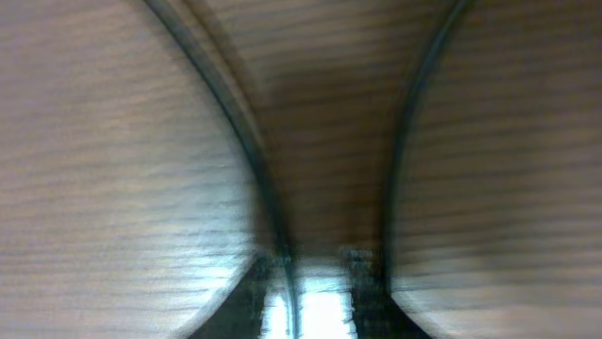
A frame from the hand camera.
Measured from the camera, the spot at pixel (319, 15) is 9.0 cm away.
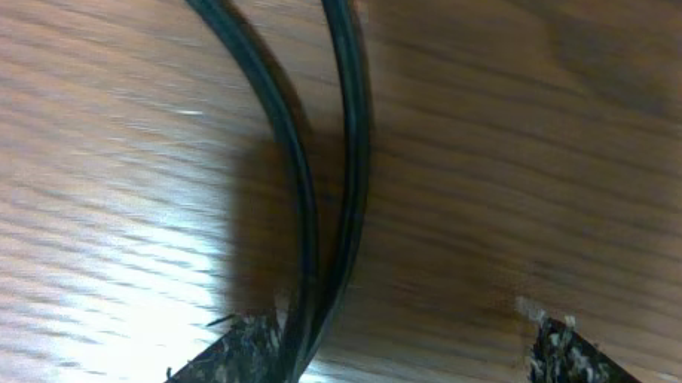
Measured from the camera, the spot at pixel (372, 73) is 9.2 cm away.
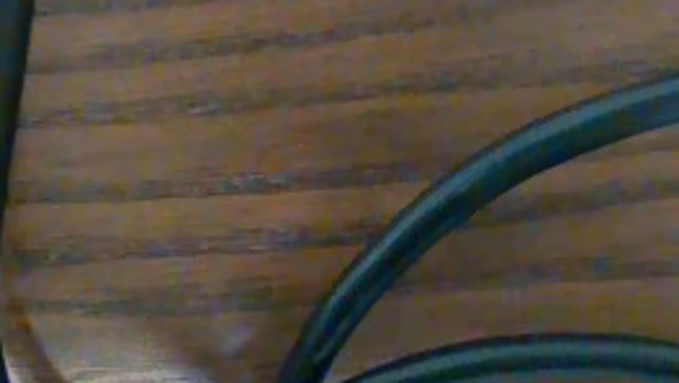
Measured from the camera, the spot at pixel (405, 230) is 8.7 cm away.
